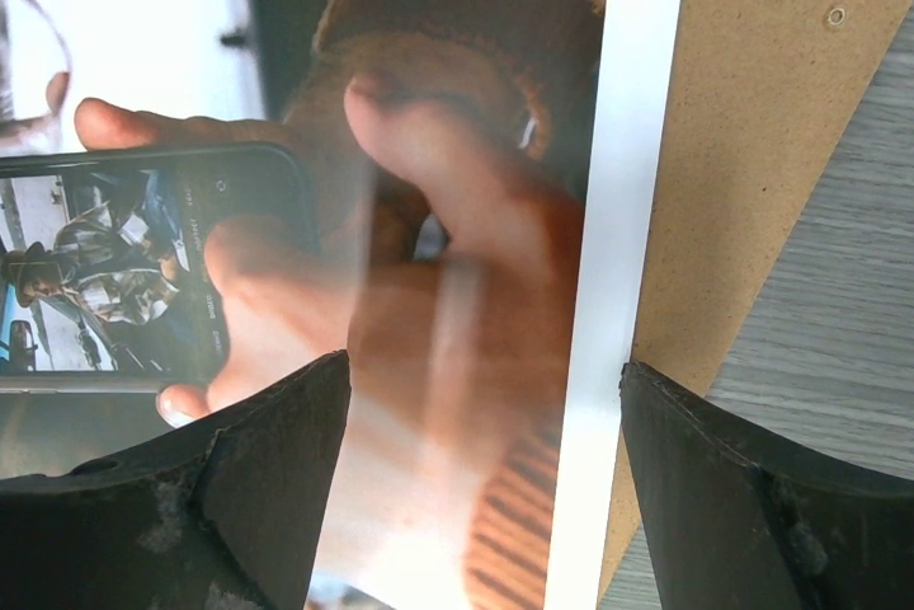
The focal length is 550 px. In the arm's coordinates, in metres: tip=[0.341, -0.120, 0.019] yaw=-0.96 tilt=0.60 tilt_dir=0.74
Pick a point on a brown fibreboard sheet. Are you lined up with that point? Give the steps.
Brown fibreboard sheet: pixel (724, 191)
Where the gripper would land if it went straight down: (482, 357)
Gap right in the picture: about 0.062 m
Gap up in the picture: about 0.048 m
Picture right, in the arm's axes = (cos(yaw), sin(yaw)) = (cos(-0.96), sin(-0.96)) = (0.574, -0.819)
Picture up, in the arm's axes = (-sin(yaw), cos(yaw)) = (0.819, 0.574)
Move = gap right * picture right + gap up * picture up = 0.062 * (0.574, -0.819) + 0.048 * (0.819, 0.574) = (0.075, -0.023) m
New position = tip + move = (0.341, -0.120) + (0.075, -0.023) = (0.416, -0.143) m
Length of the move = sqrt(0.075^2 + (-0.023)^2) = 0.078 m
Lined up (within 0.02 m)? 0.078 >= 0.02, so no
